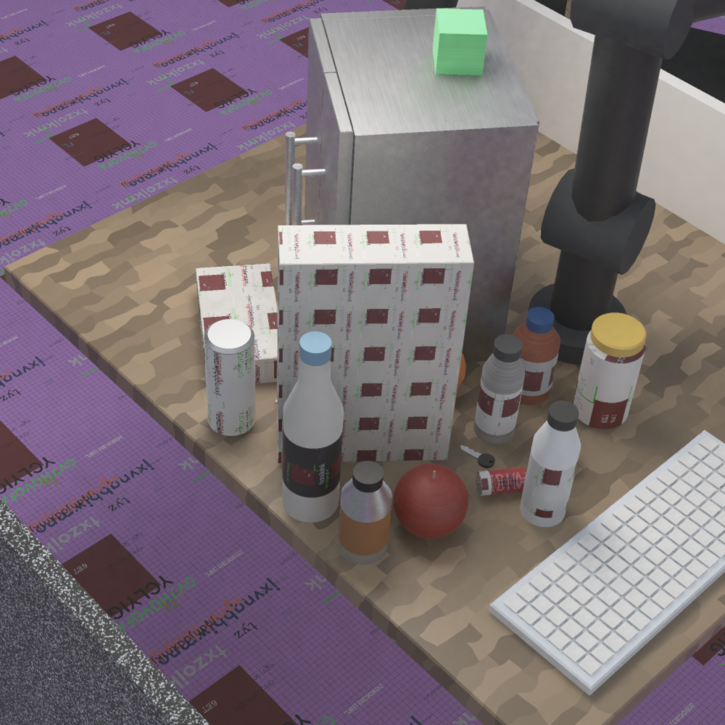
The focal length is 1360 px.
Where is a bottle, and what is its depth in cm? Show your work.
Pixel: (500, 391)
Opposite edges: (480, 385), (521, 392)
Size in the image = sqrt((521 - 480)^2 + (392 - 385)^2) = 42 px
Actual size: about 4.4 cm
Distance = focal length * actual size / size in the image = 1360 * 4.4 / 42 = 142.5 cm
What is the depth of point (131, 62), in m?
3.161
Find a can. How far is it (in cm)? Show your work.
Pixel: (230, 377)
Opposite edges: (206, 378), (255, 376)
Size in the image = sqrt((255 - 206)^2 + (378 - 376)^2) = 49 px
Actual size: about 5.1 cm
Distance = focal length * actual size / size in the image = 1360 * 5.1 / 49 = 141.6 cm
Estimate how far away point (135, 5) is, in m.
3.346
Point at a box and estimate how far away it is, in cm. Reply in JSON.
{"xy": [378, 329], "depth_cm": 135.2}
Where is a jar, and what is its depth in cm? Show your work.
Pixel: (610, 370)
Opposite edges: (595, 427), (623, 314)
Size in the image = sqrt((623 - 595)^2 + (427 - 314)^2) = 116 px
Actual size: about 13.5 cm
Distance = focal length * actual size / size in the image = 1360 * 13.5 / 116 = 158.3 cm
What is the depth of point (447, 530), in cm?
138.5
